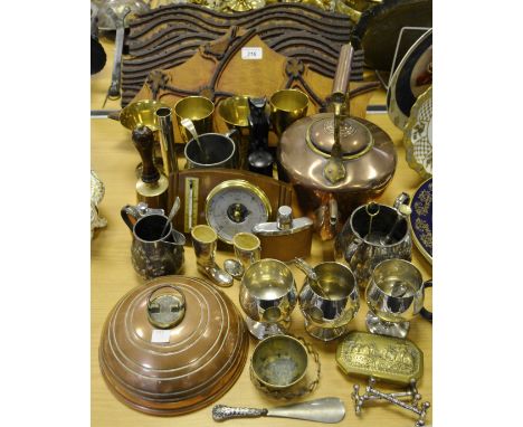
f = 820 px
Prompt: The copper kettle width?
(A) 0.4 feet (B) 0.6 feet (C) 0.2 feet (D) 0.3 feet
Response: B

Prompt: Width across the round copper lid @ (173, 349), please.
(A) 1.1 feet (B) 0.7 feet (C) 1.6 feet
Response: B

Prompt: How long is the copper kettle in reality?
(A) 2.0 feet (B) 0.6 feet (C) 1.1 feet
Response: C

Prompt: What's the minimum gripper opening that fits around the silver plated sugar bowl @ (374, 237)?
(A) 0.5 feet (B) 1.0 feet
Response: A

